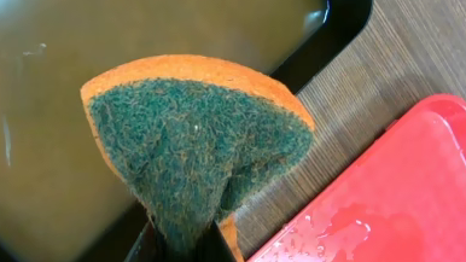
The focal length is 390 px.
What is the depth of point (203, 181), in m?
0.08
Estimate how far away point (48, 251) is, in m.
0.23
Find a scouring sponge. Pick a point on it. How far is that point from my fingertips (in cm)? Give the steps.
Where the fingertips would meet: pixel (179, 239), depth ≈ 9.5 cm
Scouring sponge: pixel (201, 141), depth ≈ 8.1 cm
Ahead = object depth − fingertip depth = 8.1 − 9.5 = -1.4 cm
Right of the fingertips ≈ 0.5 cm
Down from the fingertips ≈ -2.5 cm
Distance = √(ahead² + right² + down²) = √((-1.4)² + 0.5² + (-2.5)²) = 2.9 cm
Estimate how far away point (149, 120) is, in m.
0.08
